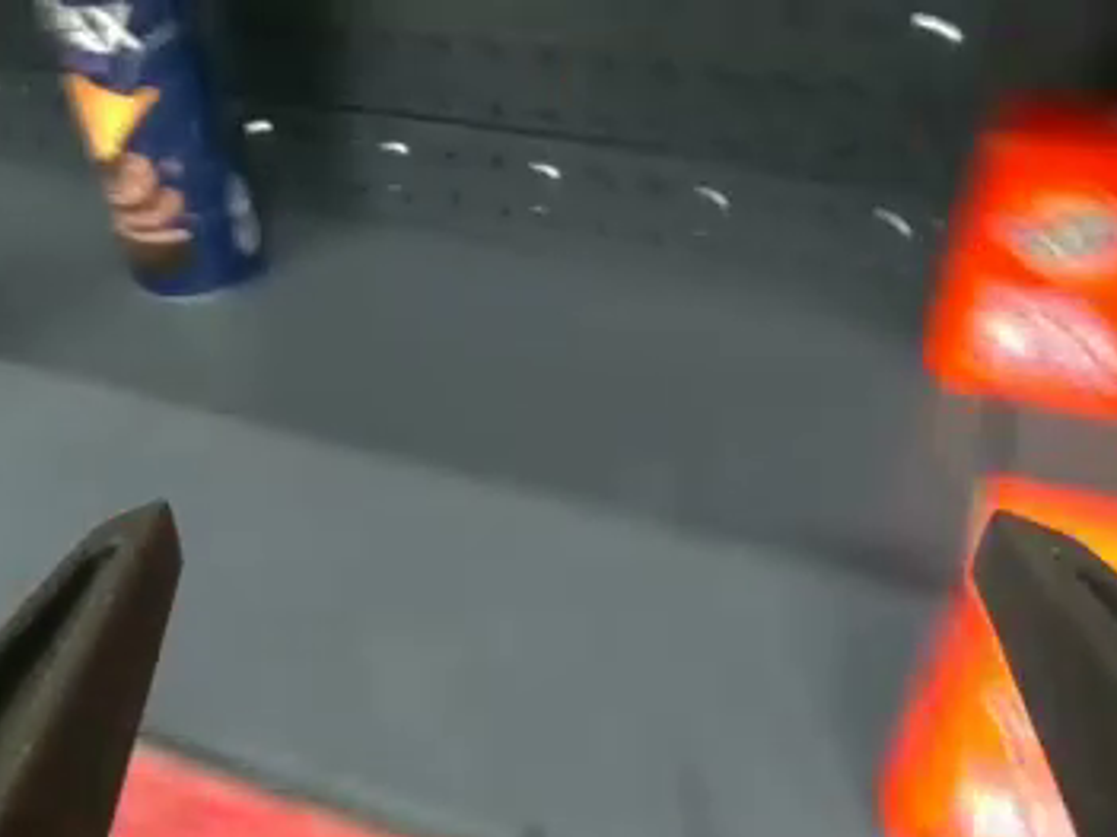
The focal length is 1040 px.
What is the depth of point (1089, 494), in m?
0.377
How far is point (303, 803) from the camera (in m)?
0.315
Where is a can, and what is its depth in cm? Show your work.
Location: (138, 81)
Edges: (91, 156), (222, 119)
Size in the image = √((222 - 91)² + (156 - 119)²) = 136 px
Real size ≈ 5.6 cm
Distance from the camera = focal length × real size / size in the image = 1040 × 5.6 / 136 = 42.8 cm
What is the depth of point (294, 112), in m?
0.526
